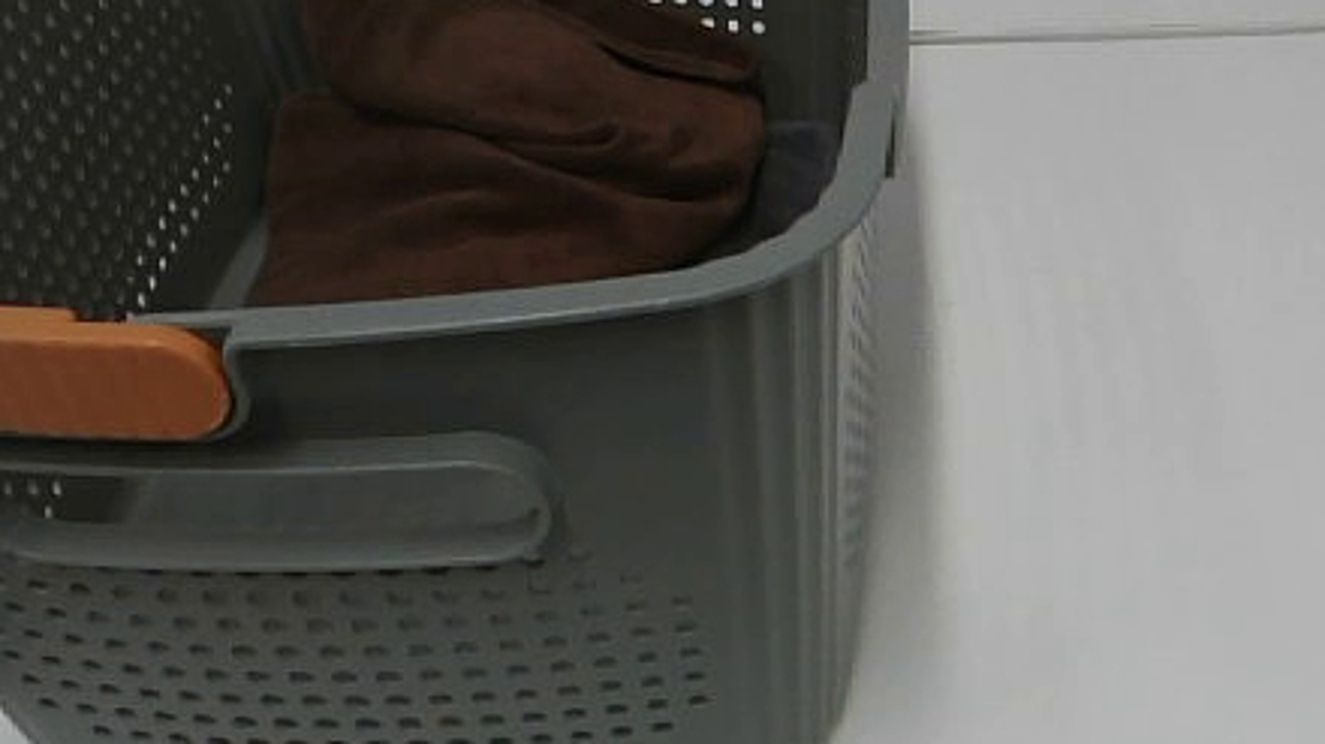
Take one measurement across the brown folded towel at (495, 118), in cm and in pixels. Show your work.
Real span ~ 16.9 cm
Opposite edges: (275, 130), (762, 105)
Span in pixels = sqrt((762 - 275)**2 + (130 - 105)**2) = 488 px
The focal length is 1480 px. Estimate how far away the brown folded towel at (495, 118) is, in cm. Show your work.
Depth = focal length * real span / span in pixels = 1480 * 16.9 / 488 = 51.3 cm
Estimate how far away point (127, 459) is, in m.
0.270
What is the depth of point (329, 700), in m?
0.335
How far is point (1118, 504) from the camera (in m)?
0.448
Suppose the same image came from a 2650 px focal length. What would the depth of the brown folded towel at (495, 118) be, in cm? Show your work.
Depth = focal length * real span / span in pixels = 2650 * 16.9 / 488 = 91.8 cm
